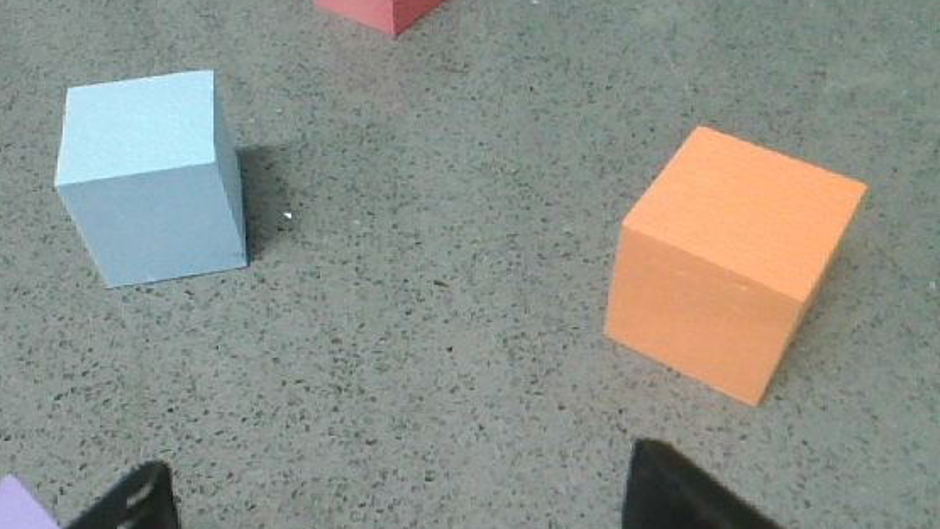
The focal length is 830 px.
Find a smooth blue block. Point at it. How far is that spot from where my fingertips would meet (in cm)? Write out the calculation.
Where the fingertips would meet: at (414, 515), depth ≈ 11.7 cm
Smooth blue block: at (148, 173), depth ≈ 31.4 cm
Ahead = object depth - fingertip depth = 31.4 - 11.7 = 19.7 cm
Right of the fingertips ≈ -9.5 cm
Down from the fingertips ≈ -7.4 cm
Straight-line distance = √(ahead² + right² + down²) = √(19.7² + (-9.5)² + (-7.4)²) = 23.1 cm
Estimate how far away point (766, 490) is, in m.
0.277
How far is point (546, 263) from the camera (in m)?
0.347
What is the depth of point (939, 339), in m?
0.310
